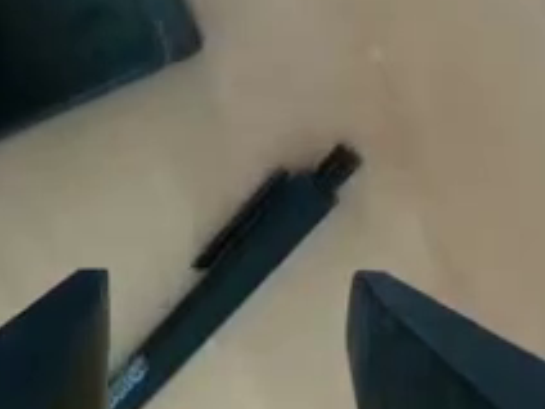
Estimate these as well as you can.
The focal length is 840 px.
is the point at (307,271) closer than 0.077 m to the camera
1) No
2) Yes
1
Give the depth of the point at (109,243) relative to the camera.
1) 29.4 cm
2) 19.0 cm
2
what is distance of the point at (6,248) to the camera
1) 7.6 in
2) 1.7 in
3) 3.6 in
1
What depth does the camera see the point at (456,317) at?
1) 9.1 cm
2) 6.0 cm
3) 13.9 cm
1
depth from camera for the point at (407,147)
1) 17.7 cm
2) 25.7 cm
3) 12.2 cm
1
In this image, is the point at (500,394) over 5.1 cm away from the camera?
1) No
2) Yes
2
